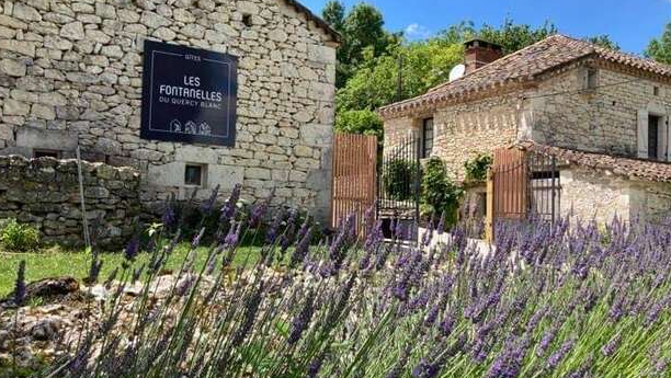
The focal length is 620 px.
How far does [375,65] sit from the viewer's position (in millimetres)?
35763

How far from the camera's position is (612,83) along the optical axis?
56.2ft

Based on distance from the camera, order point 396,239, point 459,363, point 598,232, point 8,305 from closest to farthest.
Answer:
point 459,363 < point 8,305 < point 396,239 < point 598,232

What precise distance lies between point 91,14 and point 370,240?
30.5 ft

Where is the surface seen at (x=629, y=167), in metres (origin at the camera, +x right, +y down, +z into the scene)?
(6.51, -0.49, 13.76)

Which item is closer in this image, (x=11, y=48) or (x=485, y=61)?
(x=11, y=48)

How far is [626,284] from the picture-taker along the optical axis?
9.73 ft

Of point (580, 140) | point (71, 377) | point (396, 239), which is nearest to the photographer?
point (71, 377)

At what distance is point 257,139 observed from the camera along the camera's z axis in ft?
38.3

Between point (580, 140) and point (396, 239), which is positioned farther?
point (580, 140)

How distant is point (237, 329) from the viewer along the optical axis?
1878mm

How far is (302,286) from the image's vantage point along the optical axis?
232 cm

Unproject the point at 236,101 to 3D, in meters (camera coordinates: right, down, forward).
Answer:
(-1.81, -1.60, 11.42)

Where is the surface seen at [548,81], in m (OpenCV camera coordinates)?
(5.41, -2.73, 15.80)

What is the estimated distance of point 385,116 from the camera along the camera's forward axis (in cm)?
2102

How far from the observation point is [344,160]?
41.3ft

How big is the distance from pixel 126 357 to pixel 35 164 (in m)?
8.16

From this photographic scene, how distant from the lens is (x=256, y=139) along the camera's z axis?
38.2 ft

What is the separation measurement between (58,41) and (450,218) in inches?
407

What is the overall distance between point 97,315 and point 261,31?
9114mm

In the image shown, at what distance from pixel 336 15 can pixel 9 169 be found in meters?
34.6

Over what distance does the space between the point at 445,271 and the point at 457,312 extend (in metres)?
0.63

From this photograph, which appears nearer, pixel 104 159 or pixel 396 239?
pixel 396 239
